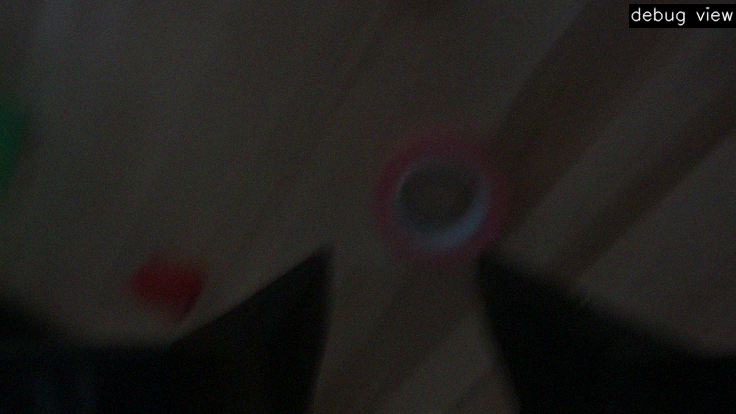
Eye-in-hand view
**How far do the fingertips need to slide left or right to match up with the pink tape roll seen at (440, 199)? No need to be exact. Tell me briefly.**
1 inch to the right, more or less.

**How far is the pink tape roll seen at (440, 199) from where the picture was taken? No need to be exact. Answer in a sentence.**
I'd estimate 8 inches.

